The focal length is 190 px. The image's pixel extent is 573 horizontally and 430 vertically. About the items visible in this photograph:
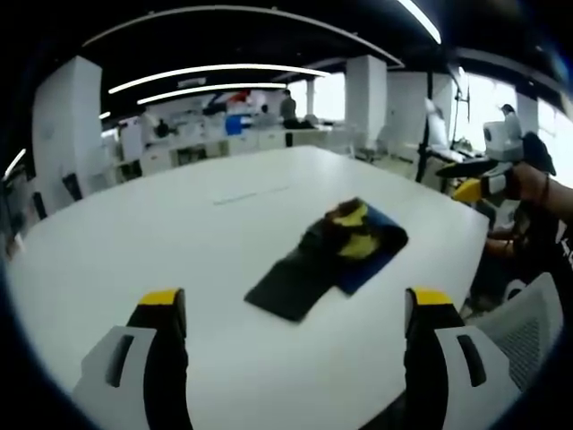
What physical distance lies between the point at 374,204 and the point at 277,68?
5453mm

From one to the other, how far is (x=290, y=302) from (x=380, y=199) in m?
0.43

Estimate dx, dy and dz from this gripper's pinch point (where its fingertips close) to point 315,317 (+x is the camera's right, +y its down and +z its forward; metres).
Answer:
(0.032, 0.088, 0.094)

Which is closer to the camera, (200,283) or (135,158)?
(200,283)

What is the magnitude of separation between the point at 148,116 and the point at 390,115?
565.1cm

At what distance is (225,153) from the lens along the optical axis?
8.085 feet

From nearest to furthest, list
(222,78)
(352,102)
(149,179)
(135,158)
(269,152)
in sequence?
(149,179) → (269,152) → (135,158) → (352,102) → (222,78)

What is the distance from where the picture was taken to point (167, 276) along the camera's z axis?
0.27 meters

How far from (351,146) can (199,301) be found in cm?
275.7

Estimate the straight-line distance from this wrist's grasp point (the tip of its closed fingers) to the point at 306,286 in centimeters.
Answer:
15.4

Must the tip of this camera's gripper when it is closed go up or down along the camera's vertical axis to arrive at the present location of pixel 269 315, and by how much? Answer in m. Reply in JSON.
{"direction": "down", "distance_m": 0.087}

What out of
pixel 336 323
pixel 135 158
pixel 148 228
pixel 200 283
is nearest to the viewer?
pixel 336 323

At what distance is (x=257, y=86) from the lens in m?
5.38

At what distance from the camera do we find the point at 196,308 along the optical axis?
0.720 feet

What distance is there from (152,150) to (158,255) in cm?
234.6

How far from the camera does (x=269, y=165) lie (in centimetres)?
85.2

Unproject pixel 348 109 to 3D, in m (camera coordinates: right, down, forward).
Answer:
(1.340, -2.436, 4.002)

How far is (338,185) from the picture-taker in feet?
2.05

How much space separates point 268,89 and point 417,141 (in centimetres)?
495.6

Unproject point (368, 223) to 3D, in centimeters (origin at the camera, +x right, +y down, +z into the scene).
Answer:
(12.0, 2.1, 28.8)

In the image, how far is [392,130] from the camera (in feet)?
12.90

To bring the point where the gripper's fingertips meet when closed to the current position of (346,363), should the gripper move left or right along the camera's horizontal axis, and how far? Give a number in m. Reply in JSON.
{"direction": "right", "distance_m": 0.063}

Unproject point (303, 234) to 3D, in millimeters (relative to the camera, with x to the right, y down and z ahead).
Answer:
(20, 48, 382)

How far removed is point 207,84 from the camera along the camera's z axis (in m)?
4.71

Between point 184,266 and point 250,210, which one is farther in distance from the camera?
point 250,210

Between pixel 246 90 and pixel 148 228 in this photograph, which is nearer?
pixel 148 228

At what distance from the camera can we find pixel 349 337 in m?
0.19
